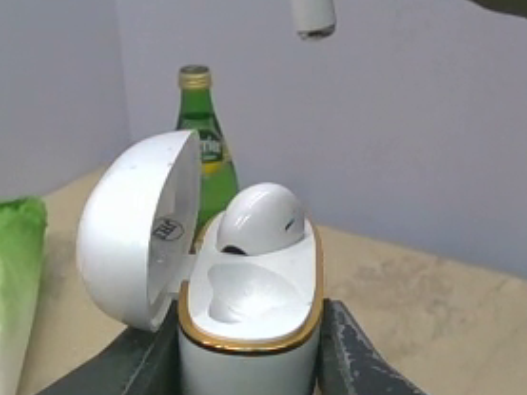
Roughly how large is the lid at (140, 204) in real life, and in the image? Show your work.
Real size ≈ 3.0 cm
Edges: (120, 319), (153, 138)
Size in pixels = sqrt((153 - 120)^2 + (319 - 138)^2) = 184 px
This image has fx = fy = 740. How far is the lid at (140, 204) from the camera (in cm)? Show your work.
Distance = focal length * real size / size in pixels = 740 * 3.0 / 184 = 12.1 cm
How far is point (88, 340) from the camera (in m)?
0.59
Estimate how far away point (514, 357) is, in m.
0.57
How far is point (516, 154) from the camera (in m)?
0.68
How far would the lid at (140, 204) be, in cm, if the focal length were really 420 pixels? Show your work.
Distance = focal length * real size / size in pixels = 420 * 3.0 / 184 = 6.8 cm
